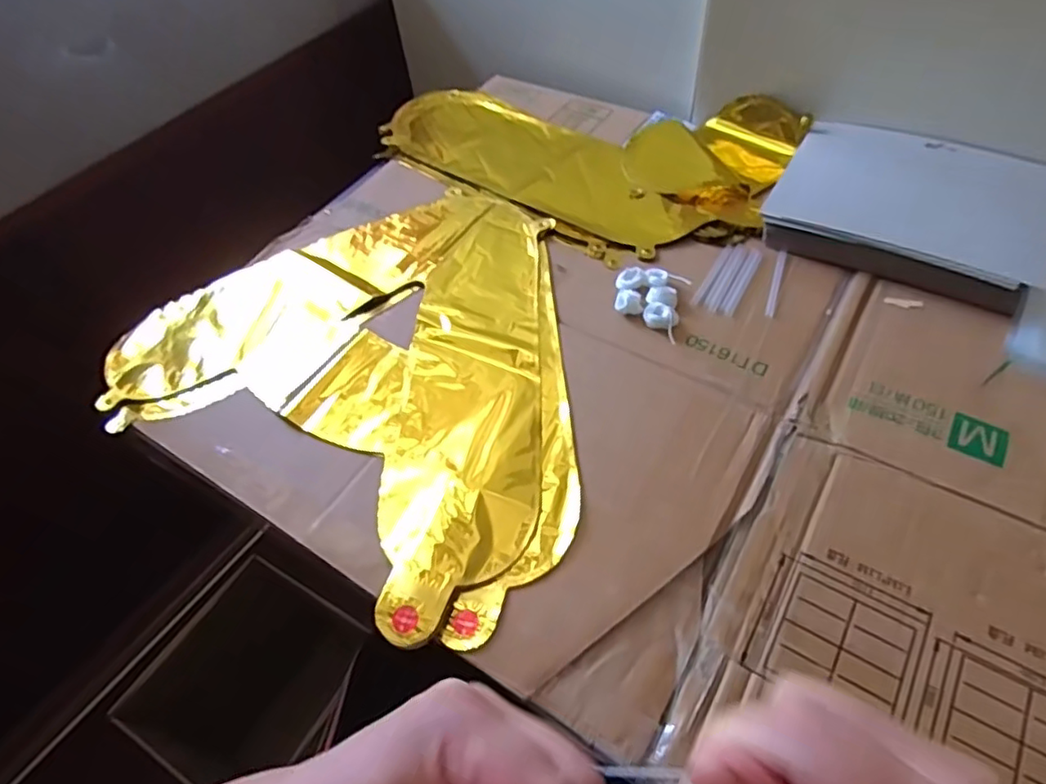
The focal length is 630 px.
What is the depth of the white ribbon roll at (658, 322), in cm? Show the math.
Edges: (642, 316), (674, 338)
Actual size ≈ 3.0 cm
Size in the image = √((674 − 642)² + (338 − 316)²) = 39 px
Distance from the camera = focal length × actual size ÷ size in the image = 630 × 3.0 ÷ 39 = 48.5 cm
